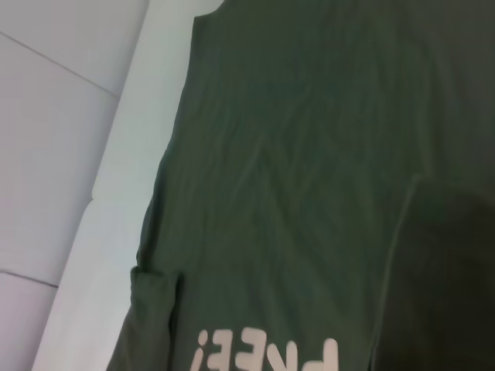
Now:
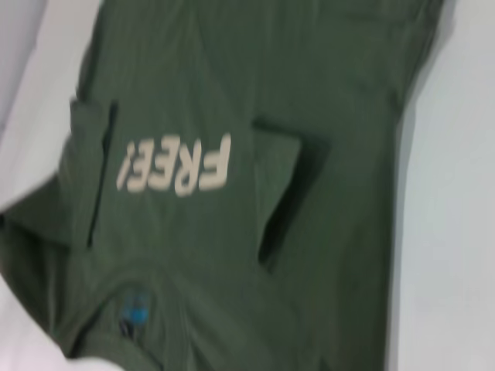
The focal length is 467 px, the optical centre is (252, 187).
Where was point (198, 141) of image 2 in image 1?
[292, 344]
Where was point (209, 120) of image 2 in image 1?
[303, 315]
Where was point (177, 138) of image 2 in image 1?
[263, 335]
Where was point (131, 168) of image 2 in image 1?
[204, 365]
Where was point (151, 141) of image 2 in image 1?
[229, 332]
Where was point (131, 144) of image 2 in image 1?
[204, 332]
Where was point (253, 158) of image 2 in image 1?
out of view
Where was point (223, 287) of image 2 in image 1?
out of view
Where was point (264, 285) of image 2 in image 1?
out of view
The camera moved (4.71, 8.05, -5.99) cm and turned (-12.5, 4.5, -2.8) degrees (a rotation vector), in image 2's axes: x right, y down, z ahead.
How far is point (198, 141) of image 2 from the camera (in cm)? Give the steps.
Same point in image 1: (292, 344)
Lens distortion: small
Corrected for the turn = (292, 344) rotated by (12.5, -4.5, 2.8) degrees = (249, 237)
Parallax in y = 237 - 141 = 96 px
Pixels from centre = 237 - 187 = 50 px
Depth = (focal length * move down - pixels from centre * move ahead) / parallax = (467 * 8.05 - 50 * (-5.99)) / 96 = (3759.35 - (-299.5)) / 96 = 4058.85 / 96 = 42.3 cm
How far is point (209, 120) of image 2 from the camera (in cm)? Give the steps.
Same point in image 1: (303, 315)
Lens distortion: small
Corrected for the turn = (303, 315) rotated by (12.5, -4.5, 2.8) degrees = (261, 211)
Parallax in y = 211 - 120 = 91 px
Pixels from centre = 211 - 187 = 24 px
Depth = (focal length * move down - pixels from centre * move ahead) / parallax = (467 * 8.05 - 24 * (-5.99)) / 91 = (3759.35 - (-143.76)) / 91 = 3903.11 / 91 = 42.9 cm
